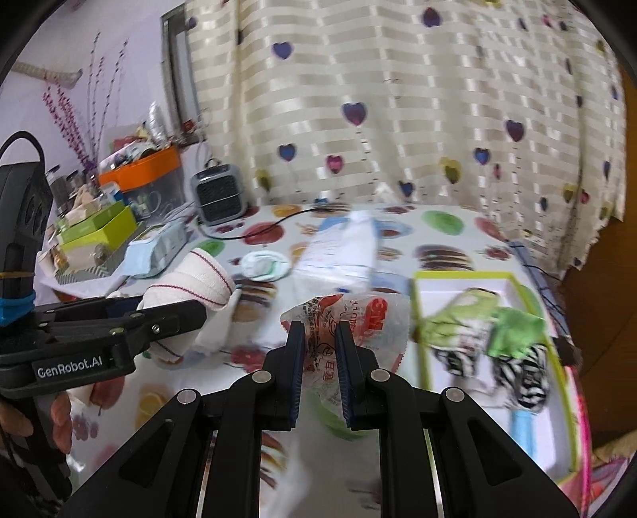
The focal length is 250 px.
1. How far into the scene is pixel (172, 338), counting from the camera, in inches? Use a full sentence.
Relative to the camera, pixel (172, 338) sits at a depth of 4.8 inches.
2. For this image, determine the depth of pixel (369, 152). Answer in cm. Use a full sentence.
The camera is separated from pixel (369, 152) by 57.6 centimetres.
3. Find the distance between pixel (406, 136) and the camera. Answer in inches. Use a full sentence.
Pixel (406, 136) appears at a camera distance of 19.8 inches.
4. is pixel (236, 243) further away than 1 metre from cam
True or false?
false
